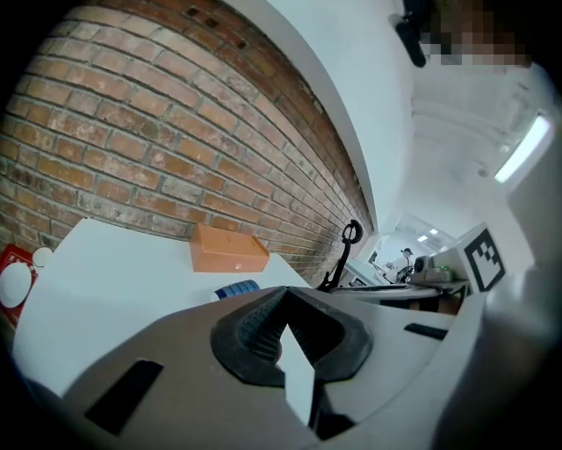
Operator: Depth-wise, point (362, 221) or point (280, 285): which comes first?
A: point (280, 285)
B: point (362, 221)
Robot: A
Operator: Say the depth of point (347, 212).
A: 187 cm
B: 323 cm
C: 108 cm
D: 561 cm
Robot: C
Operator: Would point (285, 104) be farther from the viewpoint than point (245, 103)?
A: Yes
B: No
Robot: A
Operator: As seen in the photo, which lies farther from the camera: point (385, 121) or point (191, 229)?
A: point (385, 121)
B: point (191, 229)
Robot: A
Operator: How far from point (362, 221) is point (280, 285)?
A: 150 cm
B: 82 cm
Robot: A
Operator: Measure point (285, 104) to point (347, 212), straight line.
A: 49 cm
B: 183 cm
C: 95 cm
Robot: C
